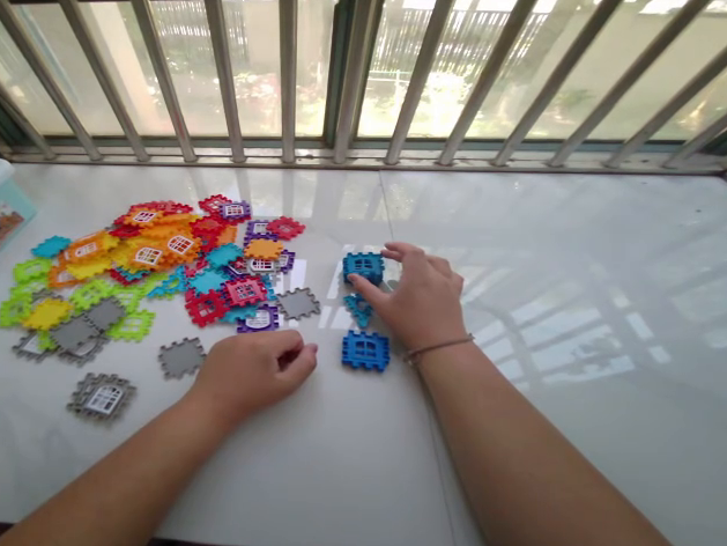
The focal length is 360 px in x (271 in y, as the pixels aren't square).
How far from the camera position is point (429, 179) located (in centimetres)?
76.6

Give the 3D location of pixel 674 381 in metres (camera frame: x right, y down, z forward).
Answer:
(0.670, 0.309, 1.047)

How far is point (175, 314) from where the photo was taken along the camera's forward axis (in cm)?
43.5

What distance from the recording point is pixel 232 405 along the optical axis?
0.330 meters

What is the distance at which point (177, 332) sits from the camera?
0.420 meters

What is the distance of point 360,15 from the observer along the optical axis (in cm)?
42.7

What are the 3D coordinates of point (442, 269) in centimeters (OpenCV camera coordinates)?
(8.9, -0.8, 46.6)

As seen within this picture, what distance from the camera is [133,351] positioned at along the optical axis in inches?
15.62

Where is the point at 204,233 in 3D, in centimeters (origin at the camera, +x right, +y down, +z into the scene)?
(-24.1, -7.7, 50.5)

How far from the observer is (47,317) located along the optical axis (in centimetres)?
38.8

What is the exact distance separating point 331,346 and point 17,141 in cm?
81.3

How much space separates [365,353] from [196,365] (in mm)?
196

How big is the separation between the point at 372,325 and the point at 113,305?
1.102 ft

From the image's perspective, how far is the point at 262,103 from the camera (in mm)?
3634

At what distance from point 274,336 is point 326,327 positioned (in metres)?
0.099

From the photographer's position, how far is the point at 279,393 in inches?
14.01
